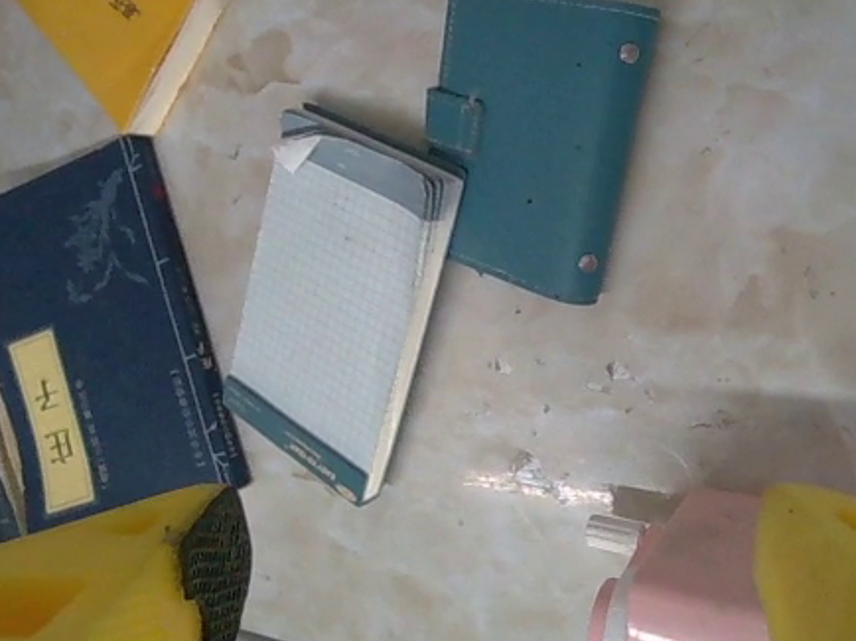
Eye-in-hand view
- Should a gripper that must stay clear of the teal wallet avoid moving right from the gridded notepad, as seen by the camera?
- yes
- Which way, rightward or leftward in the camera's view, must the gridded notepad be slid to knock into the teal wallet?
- rightward
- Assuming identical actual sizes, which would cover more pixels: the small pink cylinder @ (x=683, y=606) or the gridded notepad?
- the small pink cylinder
